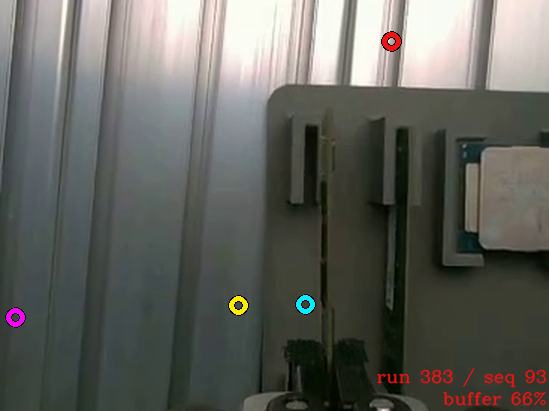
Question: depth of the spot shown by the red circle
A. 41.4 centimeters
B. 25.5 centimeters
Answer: B

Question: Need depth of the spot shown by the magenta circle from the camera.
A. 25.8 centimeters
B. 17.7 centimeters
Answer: A

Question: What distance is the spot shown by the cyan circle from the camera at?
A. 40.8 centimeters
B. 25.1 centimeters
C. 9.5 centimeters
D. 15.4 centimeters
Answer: B

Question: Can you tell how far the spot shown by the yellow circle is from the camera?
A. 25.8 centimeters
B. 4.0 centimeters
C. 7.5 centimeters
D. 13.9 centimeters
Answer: A

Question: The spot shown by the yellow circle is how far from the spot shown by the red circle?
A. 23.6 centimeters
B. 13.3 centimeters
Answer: B

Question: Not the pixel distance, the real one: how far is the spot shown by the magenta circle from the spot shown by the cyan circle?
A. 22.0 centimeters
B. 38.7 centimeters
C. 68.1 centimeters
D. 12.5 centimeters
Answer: D

